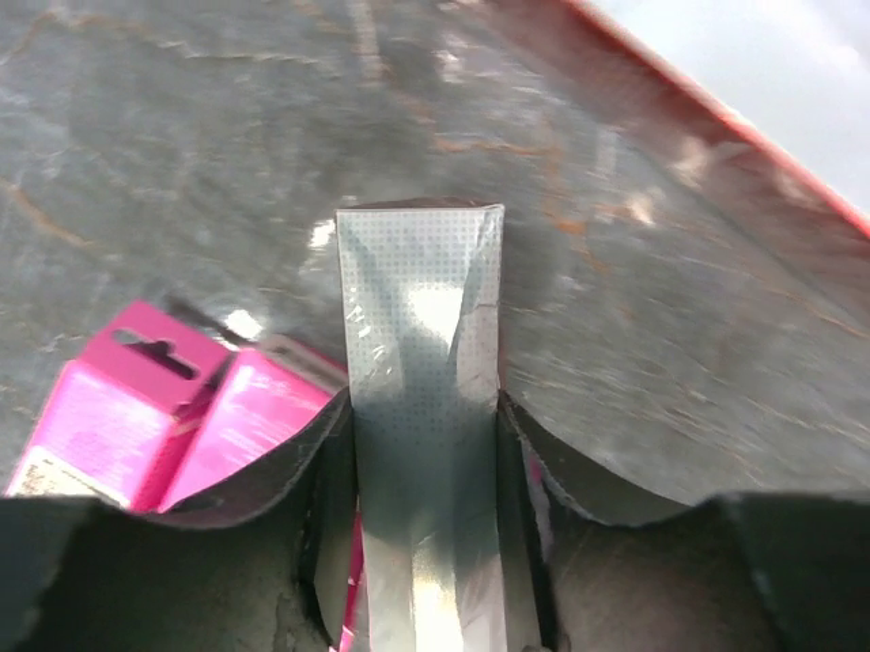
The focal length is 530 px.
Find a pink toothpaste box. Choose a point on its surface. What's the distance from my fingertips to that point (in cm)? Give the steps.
Where the fingertips would meet: pixel (425, 401), depth ≈ 14.9 cm
Pink toothpaste box: pixel (125, 408), depth ≈ 15.9 cm
Ahead = object depth - fingertip depth = 15.9 - 14.9 = 1.0 cm
Right of the fingertips ≈ -9.1 cm
Down from the fingertips ≈ 0.4 cm
Total distance = √(ahead² + right² + down²) = √(1.0² + (-9.1)² + 0.4²) = 9.2 cm
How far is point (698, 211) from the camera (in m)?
0.18
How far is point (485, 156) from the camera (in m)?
0.18
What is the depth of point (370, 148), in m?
0.18
